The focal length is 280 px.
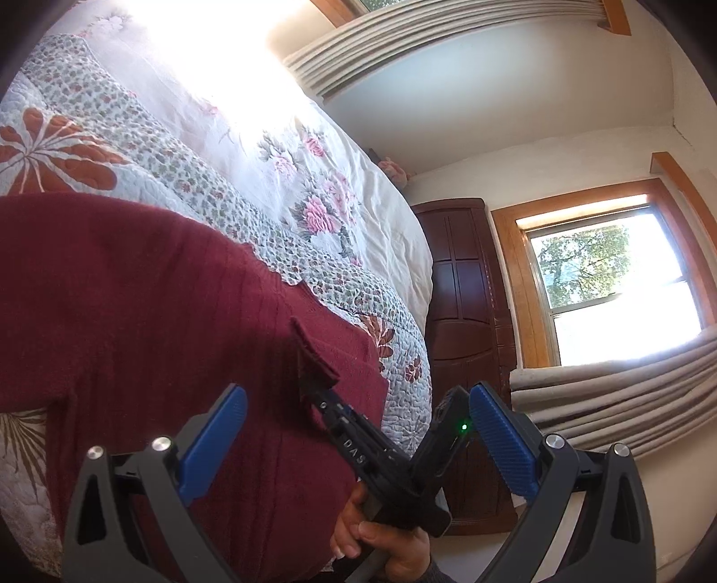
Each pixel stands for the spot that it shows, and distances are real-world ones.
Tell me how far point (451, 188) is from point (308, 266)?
1.492 meters

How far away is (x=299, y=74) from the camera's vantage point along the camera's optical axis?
106.8cm

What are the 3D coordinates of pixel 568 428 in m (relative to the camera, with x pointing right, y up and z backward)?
(0.796, -0.461, -0.735)

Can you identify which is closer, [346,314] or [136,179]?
[136,179]

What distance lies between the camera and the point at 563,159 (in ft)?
4.044

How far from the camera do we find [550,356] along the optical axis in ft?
3.237

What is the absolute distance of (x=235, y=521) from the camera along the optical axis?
0.188m

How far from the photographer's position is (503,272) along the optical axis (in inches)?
47.31

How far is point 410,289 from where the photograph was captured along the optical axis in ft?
3.446

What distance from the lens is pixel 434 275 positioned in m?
1.287

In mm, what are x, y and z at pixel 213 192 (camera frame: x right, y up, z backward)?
(-194, 155, -316)

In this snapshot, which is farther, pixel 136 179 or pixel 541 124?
pixel 541 124

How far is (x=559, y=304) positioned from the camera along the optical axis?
109.7 cm

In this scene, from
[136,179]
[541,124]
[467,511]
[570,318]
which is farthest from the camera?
[541,124]

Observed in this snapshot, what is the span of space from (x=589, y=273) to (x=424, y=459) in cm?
149.4

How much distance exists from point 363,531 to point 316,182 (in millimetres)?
840

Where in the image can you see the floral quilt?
[90,134]

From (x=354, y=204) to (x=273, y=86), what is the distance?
539 mm
